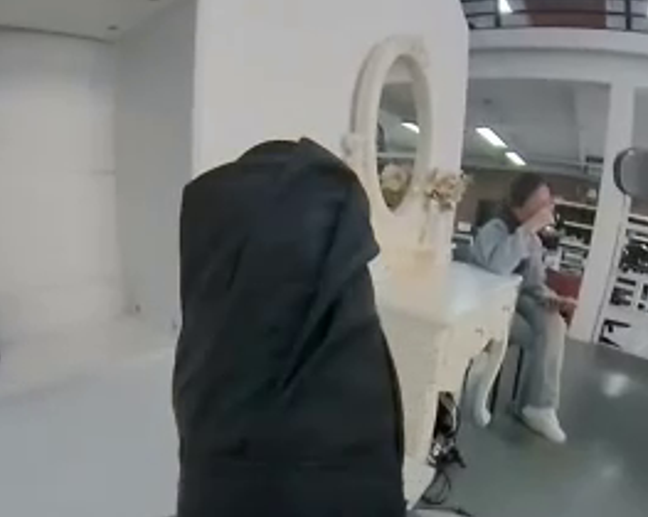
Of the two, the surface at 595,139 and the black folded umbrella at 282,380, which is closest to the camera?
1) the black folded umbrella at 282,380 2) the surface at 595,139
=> 1) the black folded umbrella at 282,380
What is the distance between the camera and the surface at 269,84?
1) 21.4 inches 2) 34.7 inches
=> 2) 34.7 inches
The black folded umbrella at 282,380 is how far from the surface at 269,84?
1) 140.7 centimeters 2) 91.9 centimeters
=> 2) 91.9 centimeters
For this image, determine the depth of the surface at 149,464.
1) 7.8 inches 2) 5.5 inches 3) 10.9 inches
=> 3) 10.9 inches
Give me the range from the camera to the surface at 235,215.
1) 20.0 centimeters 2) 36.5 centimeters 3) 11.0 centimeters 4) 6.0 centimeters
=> 3) 11.0 centimeters
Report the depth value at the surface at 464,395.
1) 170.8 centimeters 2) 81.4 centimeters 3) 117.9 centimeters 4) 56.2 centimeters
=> 1) 170.8 centimeters
